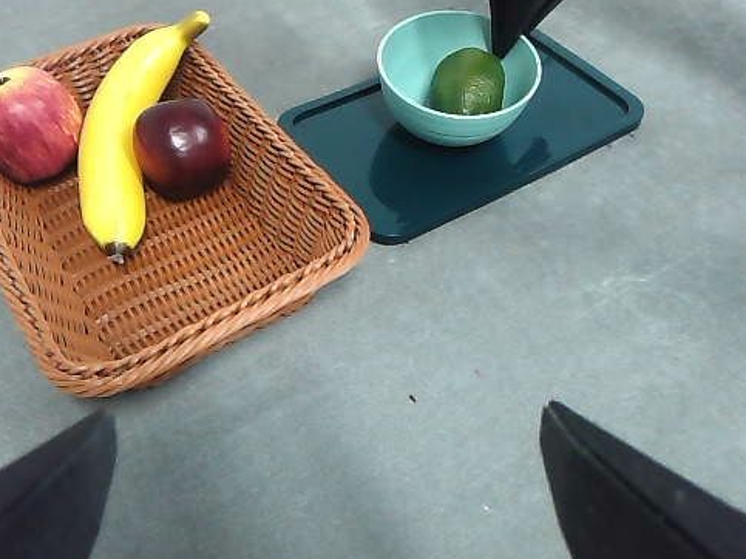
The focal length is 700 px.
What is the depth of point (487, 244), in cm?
48.4
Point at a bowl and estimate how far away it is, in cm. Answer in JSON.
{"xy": [413, 57], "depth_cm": 55.5}
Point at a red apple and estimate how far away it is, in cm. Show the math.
Position in the image: (23, 121)
Edge pixels: (2, 71), (54, 176)
Apparent size = sqrt((54 - 2)^2 + (176 - 71)^2) = 117 px
Physical size ≈ 7.6 cm
Distance = focal length * physical size / apparent size = 700 * 7.6 / 117 = 45.5 cm
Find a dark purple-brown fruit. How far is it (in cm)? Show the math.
Position in the image: (183, 145)
Edge pixels: (171, 100), (193, 197)
Apparent size = sqrt((193 - 171)^2 + (197 - 100)^2) = 99 px
Physical size ≈ 6.6 cm
Distance = focal length * physical size / apparent size = 700 * 6.6 / 99 = 46.7 cm
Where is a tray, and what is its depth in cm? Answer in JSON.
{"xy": [444, 181], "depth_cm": 52.1}
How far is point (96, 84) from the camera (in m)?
0.546
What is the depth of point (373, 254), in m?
0.480
